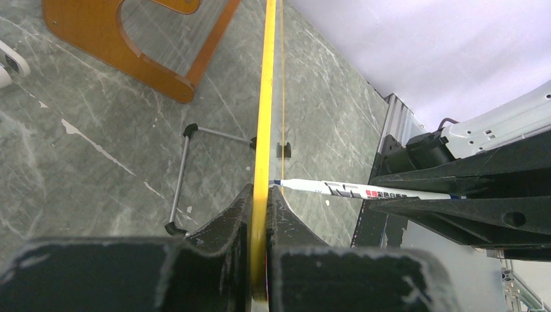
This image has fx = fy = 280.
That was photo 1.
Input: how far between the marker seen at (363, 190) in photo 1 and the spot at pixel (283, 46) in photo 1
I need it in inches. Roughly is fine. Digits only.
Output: 19
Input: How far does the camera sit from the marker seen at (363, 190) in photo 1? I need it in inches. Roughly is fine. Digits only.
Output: 8
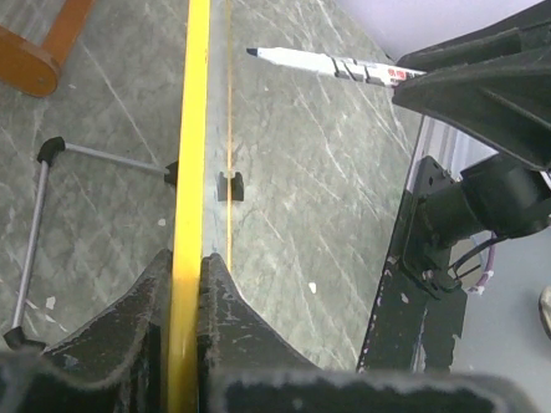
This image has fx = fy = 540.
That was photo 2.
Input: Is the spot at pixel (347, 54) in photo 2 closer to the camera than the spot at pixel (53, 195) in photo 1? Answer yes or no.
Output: no
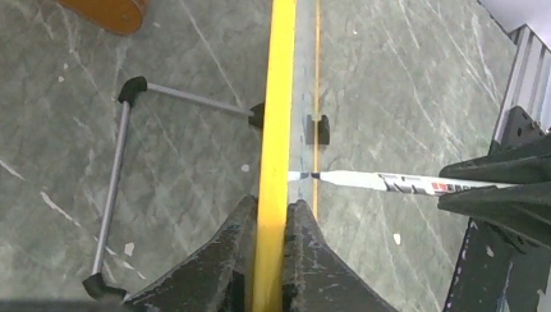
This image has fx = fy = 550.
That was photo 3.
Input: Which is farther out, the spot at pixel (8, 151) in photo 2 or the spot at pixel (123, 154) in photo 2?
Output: spot at pixel (123, 154) in photo 2
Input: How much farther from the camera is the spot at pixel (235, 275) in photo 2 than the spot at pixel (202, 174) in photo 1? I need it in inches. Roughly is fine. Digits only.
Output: 3
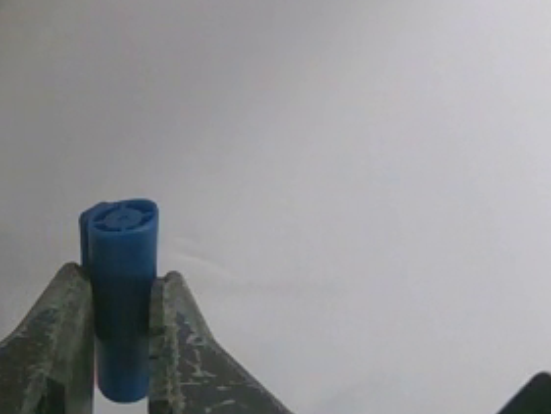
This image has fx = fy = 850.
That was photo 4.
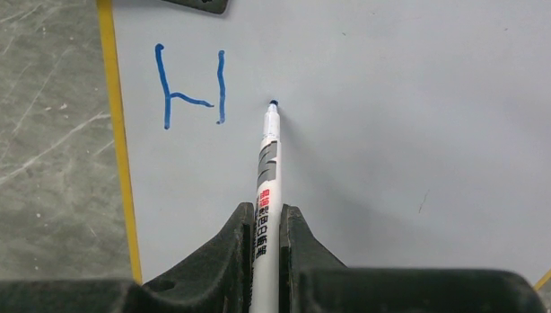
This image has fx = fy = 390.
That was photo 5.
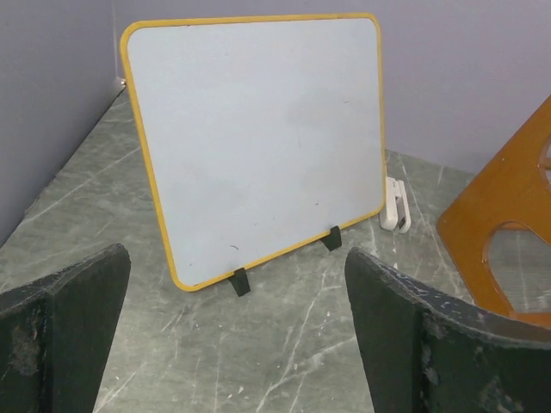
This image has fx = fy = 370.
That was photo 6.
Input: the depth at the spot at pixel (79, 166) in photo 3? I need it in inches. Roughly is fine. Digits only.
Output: 14
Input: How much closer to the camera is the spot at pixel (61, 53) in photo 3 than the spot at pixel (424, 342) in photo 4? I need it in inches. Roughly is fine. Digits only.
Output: 14
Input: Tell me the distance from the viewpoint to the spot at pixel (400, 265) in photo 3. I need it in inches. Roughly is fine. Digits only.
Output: 19
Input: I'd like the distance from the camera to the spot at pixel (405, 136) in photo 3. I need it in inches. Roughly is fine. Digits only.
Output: 22
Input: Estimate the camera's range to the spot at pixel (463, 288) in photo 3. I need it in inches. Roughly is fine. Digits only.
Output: 20
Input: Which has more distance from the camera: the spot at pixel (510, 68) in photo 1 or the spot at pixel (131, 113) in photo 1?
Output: spot at pixel (510, 68) in photo 1
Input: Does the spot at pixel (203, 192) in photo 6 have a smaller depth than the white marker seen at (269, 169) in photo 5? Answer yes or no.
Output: no
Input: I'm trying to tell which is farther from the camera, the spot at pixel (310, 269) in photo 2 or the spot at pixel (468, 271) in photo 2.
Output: spot at pixel (468, 271) in photo 2
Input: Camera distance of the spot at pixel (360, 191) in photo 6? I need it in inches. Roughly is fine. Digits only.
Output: 21
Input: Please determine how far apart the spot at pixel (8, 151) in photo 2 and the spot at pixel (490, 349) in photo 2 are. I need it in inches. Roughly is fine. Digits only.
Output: 22
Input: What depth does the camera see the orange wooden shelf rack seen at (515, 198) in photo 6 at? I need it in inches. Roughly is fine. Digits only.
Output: 19
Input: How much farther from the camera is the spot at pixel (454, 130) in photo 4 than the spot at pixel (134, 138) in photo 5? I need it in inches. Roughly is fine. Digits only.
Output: 20
